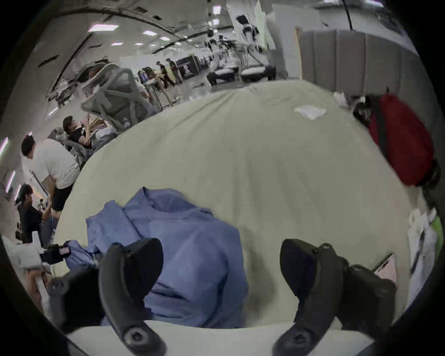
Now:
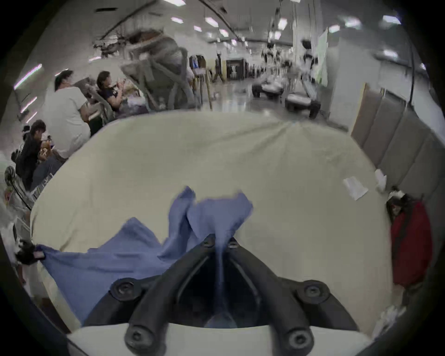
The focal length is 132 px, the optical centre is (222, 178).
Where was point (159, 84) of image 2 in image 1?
[117, 107]
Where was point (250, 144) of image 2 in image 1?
[200, 118]
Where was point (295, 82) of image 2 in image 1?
[247, 57]
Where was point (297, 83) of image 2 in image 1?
[248, 57]
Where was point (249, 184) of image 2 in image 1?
[201, 144]
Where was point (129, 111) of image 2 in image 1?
[100, 143]
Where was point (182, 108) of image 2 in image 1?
[145, 118]
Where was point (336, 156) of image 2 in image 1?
[286, 97]
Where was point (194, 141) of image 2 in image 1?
[155, 137]
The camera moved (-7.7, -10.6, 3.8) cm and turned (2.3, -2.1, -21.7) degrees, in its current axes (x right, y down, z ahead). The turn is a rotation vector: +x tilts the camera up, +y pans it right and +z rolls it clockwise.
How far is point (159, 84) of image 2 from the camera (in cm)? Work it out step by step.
Match in image 1: (117, 107)
Lens distortion: too large to triangulate
Depth ≈ 74.6 cm
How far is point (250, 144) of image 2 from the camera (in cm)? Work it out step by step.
Match in image 1: (200, 118)
Lens distortion: small
Without the rotation = (200, 118) rotated by (-2.3, 2.1, 21.7) degrees = (227, 121)
Shift in x = 227 - 250 = -23 px
Pixels from centre = 227 - 222 = 5 px
Depth = (focal length × move right - pixels from centre × move ahead) / shift = (132 × (-7.7) - 5 × 3.8) / (-23) = (-1016.4 - 19) / (-23) = -1035.4 / (-23) = 45.0 cm
